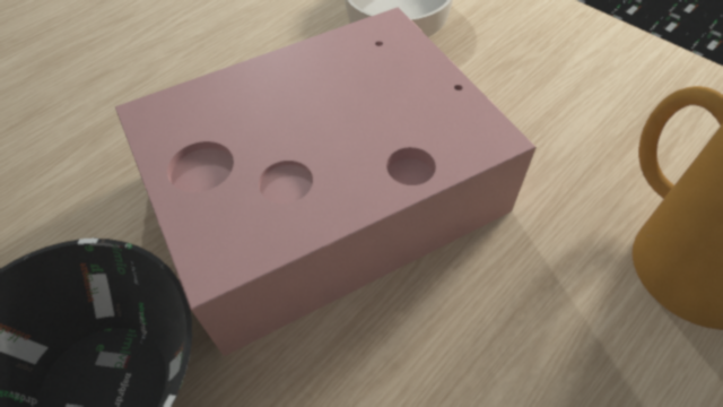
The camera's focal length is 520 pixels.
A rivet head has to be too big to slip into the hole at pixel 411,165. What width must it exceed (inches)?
~1.0 in
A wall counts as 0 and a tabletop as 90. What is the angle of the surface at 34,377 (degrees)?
~31°
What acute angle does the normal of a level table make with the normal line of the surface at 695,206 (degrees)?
~90°
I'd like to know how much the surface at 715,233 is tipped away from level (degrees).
~90°
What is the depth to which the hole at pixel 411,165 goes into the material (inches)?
~0.4 in
